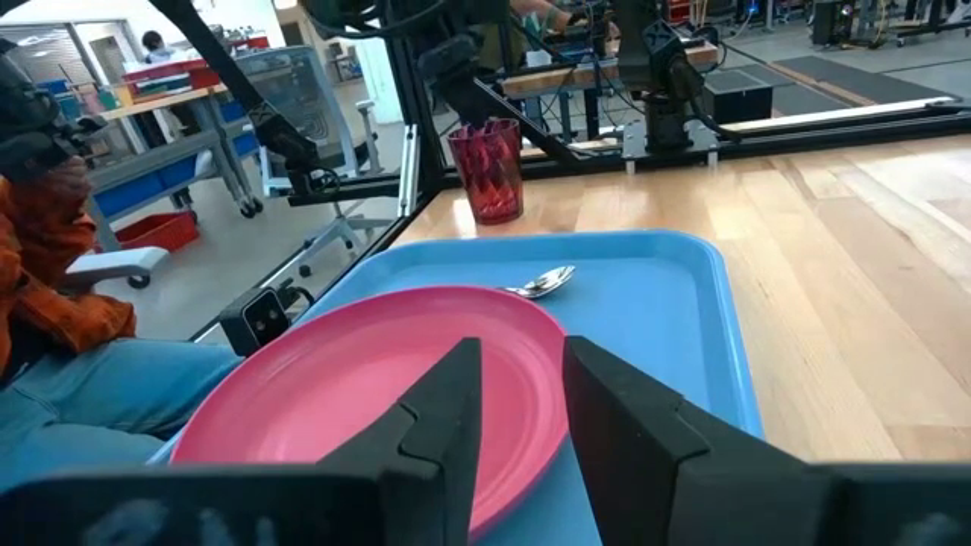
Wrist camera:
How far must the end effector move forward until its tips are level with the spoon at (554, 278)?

about 310 millimetres

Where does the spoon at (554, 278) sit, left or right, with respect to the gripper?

right

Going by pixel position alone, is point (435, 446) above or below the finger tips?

below

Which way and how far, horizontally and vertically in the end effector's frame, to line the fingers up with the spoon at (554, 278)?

51 millimetres to the right / 101 millimetres down

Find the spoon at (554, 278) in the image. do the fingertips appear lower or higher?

lower

